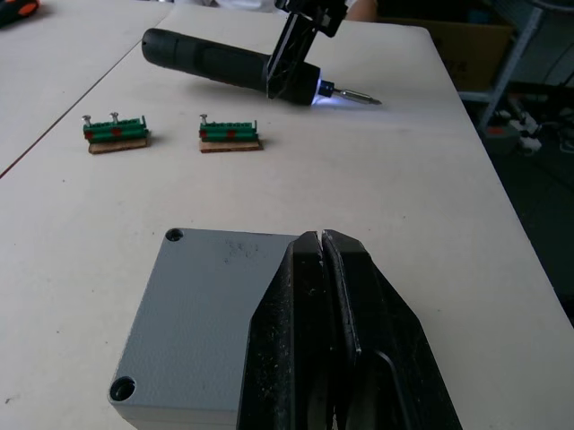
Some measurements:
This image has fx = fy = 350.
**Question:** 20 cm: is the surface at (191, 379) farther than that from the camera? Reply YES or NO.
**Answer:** NO.

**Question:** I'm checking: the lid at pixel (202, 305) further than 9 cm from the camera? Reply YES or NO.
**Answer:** YES.

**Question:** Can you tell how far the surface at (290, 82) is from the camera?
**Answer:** Roughly 32.0 cm.

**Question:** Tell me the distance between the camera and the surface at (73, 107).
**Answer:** Roughly 32.9 cm.

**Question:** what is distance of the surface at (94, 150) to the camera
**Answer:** Roughly 28.2 cm.

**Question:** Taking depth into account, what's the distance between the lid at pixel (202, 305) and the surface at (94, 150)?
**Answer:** Roughly 20.7 cm.

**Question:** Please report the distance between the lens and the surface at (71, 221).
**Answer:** Roughly 23.6 cm.

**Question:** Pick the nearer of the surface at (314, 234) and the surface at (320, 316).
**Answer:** The surface at (320, 316).

